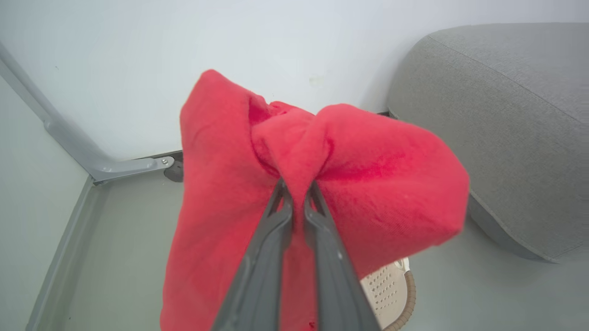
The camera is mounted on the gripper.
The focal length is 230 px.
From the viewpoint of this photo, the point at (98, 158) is 564 millimetres away.
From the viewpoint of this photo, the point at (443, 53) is 493 millimetres away.
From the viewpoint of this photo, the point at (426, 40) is 545 millimetres away.
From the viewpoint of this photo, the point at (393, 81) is 644 millimetres away.
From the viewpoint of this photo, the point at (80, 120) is 516 millimetres away.
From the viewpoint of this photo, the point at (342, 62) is 607 millimetres away.
